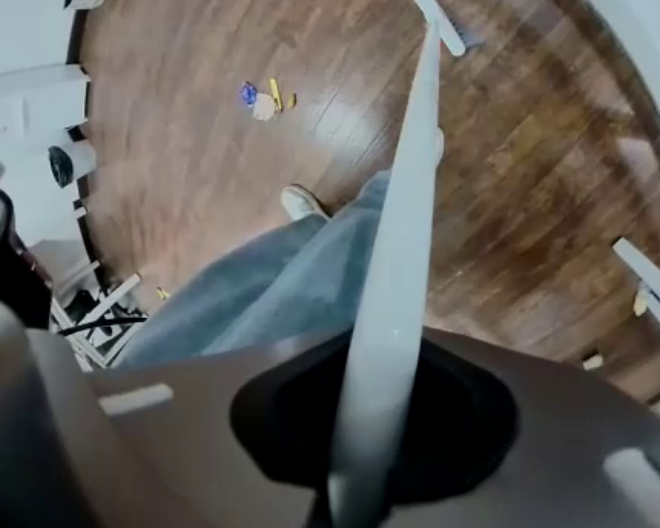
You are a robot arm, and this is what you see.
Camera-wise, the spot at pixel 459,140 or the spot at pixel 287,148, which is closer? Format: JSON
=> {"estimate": "spot at pixel 459,140"}
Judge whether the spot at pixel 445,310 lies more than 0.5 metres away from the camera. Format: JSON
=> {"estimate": true}
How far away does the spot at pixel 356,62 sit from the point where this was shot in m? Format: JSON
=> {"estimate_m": 0.445}
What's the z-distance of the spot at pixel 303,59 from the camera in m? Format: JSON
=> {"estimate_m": 0.484}
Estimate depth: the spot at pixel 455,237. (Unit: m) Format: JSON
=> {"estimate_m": 0.654}
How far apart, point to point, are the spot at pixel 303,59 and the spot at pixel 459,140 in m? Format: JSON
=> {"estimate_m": 0.490}
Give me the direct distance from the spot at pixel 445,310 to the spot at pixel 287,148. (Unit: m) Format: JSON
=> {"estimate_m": 0.836}
